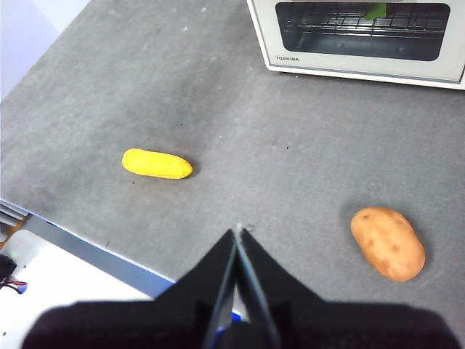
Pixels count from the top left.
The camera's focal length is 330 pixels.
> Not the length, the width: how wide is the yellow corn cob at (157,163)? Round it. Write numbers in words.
Four centimetres
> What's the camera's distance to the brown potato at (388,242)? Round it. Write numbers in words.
Thirty-six centimetres
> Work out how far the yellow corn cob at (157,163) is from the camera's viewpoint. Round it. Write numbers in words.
Fifty-four centimetres
